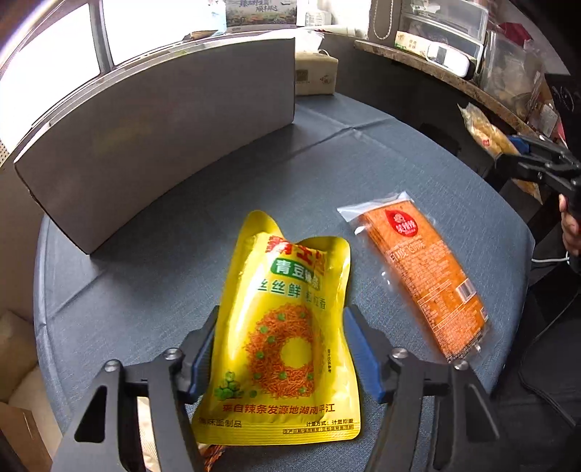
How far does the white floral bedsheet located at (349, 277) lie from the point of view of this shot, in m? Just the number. Not in the image.
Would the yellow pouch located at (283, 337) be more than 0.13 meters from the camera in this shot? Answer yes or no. No.
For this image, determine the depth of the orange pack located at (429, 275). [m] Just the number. 0.125
